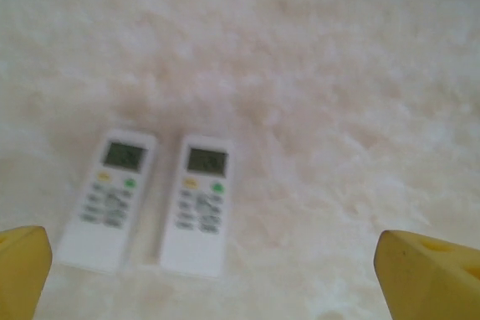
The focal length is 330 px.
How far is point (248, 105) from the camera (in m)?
0.38
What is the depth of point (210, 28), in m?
0.44
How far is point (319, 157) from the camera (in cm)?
34.4
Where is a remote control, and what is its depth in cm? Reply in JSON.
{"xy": [94, 241], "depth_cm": 27.3}
